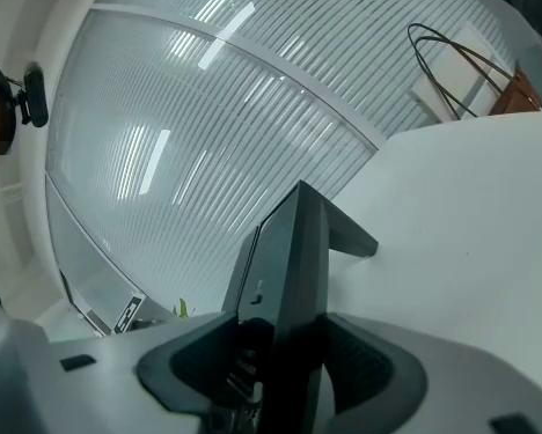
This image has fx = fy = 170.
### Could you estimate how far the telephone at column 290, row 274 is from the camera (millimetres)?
About 92 millimetres

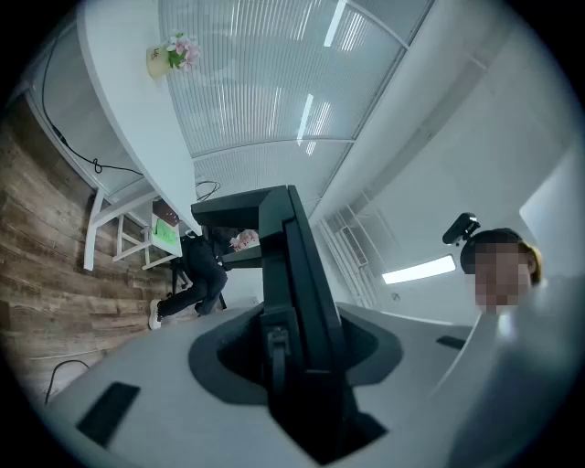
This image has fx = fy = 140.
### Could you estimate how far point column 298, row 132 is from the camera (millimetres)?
About 978 millimetres

